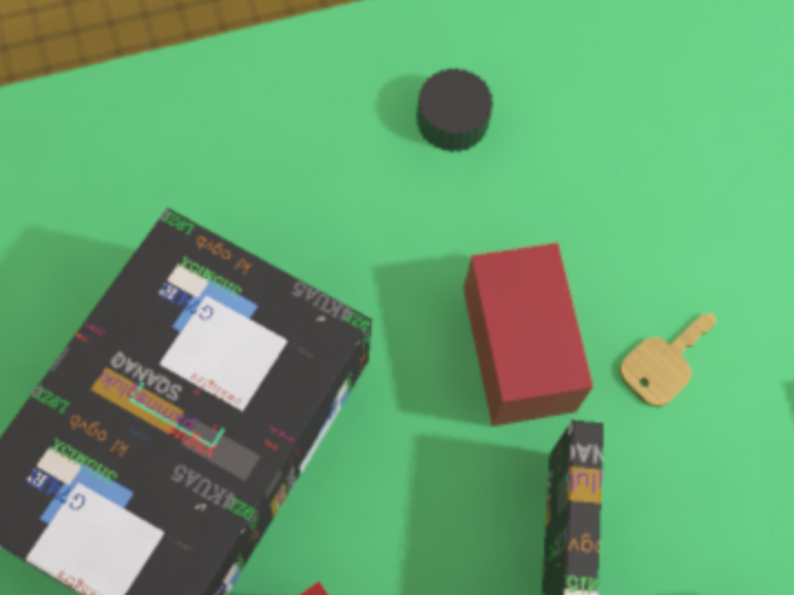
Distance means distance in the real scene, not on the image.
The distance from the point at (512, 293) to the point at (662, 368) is 7.2cm.
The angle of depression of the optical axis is 69°.
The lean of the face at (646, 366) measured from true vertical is 89°.
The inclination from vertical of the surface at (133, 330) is 90°.
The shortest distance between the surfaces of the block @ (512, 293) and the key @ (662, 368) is 2.0cm.
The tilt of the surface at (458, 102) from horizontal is 0°.
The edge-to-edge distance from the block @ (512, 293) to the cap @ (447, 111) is 5.9cm.
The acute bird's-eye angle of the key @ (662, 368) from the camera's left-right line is 43°.
